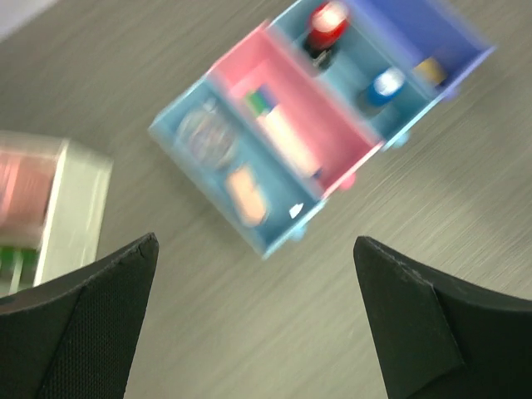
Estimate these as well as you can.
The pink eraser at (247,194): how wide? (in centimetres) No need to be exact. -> around 3 centimetres
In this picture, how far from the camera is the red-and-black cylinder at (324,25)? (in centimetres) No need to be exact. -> around 31 centimetres
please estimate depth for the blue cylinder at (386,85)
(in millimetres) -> around 317 millimetres
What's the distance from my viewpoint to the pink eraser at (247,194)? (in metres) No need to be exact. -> around 0.33 metres
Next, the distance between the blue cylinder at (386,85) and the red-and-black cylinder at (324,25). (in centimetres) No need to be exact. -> around 8 centimetres
